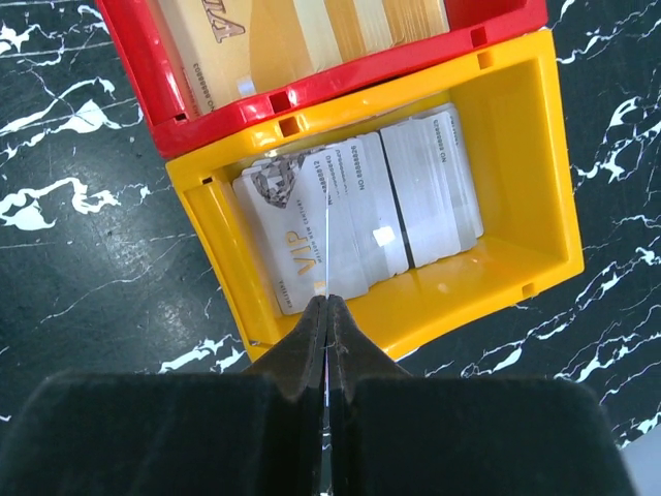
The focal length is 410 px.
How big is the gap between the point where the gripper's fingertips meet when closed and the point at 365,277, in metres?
0.09

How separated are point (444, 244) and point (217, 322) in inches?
5.84

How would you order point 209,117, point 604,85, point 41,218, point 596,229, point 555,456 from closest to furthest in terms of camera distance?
point 555,456 → point 209,117 → point 41,218 → point 604,85 → point 596,229

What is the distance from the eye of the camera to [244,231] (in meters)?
0.20

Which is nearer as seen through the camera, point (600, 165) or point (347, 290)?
point (347, 290)

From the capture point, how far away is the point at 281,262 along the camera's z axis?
8.88 inches

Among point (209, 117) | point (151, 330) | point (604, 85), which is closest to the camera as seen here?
point (209, 117)

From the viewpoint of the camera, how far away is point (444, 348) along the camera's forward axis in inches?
11.44

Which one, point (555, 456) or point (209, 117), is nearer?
point (555, 456)

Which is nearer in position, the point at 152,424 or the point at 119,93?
the point at 152,424

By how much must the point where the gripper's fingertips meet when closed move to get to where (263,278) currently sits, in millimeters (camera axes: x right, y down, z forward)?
(-33, -6, 57)

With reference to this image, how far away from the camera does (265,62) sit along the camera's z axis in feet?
0.68

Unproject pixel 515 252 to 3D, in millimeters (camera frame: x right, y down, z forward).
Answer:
(103, 0, 225)

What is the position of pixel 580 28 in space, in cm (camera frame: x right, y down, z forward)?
(16.4, -14.6, 26.2)

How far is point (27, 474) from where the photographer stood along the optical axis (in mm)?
29

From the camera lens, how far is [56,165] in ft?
0.69

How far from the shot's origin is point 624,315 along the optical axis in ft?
1.06

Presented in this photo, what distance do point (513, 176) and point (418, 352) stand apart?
138 millimetres

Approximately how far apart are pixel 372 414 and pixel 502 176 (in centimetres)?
21.3

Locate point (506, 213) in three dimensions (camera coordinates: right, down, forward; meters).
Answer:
(0.099, -0.022, 0.227)

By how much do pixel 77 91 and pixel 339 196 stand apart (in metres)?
0.15

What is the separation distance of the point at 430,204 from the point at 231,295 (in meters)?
0.13

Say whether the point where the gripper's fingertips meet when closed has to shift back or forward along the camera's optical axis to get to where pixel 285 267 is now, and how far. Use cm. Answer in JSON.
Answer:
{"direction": "forward", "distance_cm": 7.7}

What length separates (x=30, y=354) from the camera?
22.9 cm

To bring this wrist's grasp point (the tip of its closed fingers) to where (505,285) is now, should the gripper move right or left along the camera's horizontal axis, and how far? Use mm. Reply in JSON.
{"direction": "right", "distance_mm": 89}

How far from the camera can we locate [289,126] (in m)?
0.16

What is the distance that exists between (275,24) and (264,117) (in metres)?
0.08
